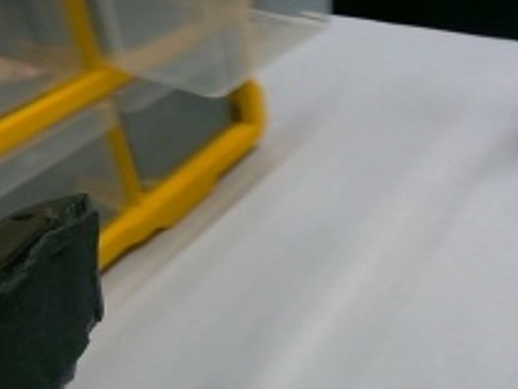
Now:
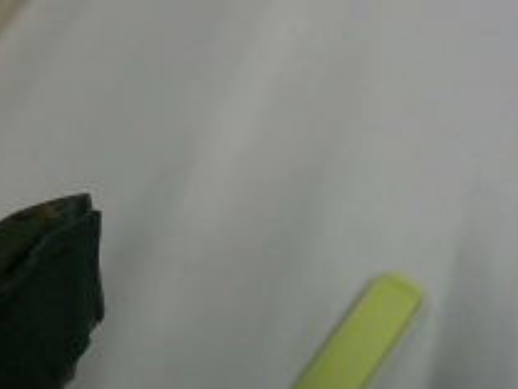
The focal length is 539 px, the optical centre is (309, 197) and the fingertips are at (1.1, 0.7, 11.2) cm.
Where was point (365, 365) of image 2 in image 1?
out of view
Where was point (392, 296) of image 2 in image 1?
out of view
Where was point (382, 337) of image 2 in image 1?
out of view
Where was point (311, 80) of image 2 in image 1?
[368, 309]
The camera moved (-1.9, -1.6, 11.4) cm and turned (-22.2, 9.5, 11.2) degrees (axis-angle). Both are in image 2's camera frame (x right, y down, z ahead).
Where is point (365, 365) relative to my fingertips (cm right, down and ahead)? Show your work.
In image 1: out of view, so can't triangulate
Depth: about 13.1 cm
Right of the camera = (x - centre x) * depth / focal length = (365 - 309) * 13.1 / 539 = 1.4 cm
Down from the camera = (y - centre y) * depth / focal length = (365 - 197) * 13.1 / 539 = 4.1 cm
From the fingertips = (right, down, depth) - fingertips = (1.4, 4.1, 13.1) - (1.1, 0.7, 11.2) = (0.3, 3.4, 1.9) cm
Between the fingers? no
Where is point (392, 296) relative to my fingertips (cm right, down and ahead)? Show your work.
In image 1: out of view, so can't triangulate
Depth: about 13.9 cm
Right of the camera = (x - centre x) * depth / focal length = (392 - 309) * 13.9 / 539 = 2.1 cm
Down from the camera = (y - centre y) * depth / focal length = (296 - 197) * 13.9 / 539 = 2.6 cm
From the fingertips = (right, down, depth) - fingertips = (2.1, 2.6, 13.9) - (1.1, 0.7, 11.2) = (1.0, 1.9, 2.7) cm
Between the fingers? no
